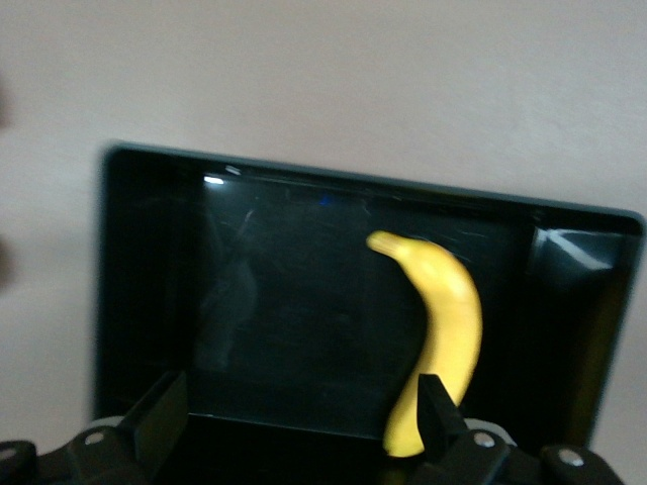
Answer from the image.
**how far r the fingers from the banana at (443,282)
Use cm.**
16.6 cm, roughly.

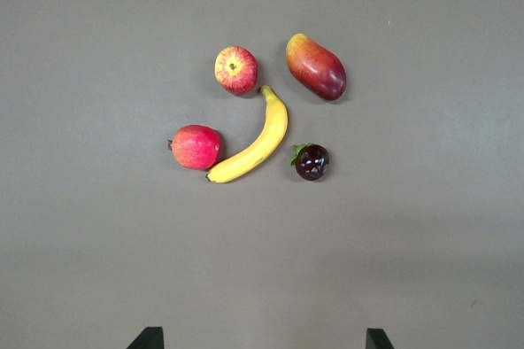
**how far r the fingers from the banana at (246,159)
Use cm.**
45.0 cm, roughly.

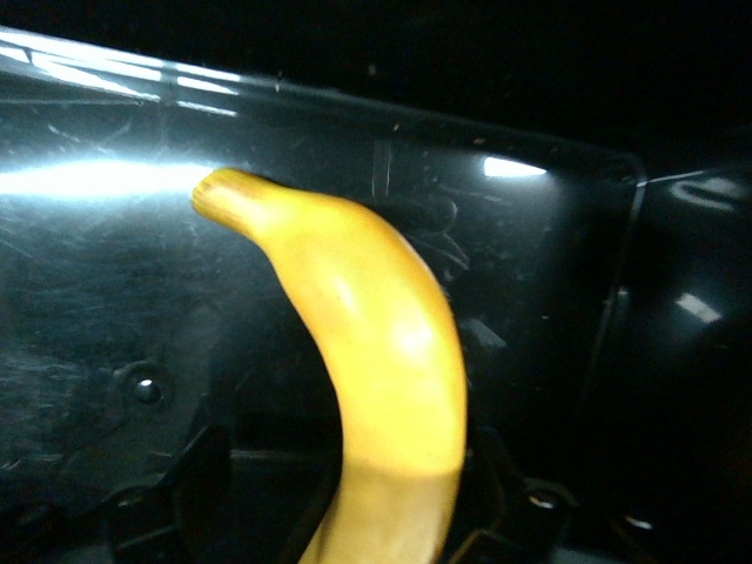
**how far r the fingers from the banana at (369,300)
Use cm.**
7.7 cm, roughly.

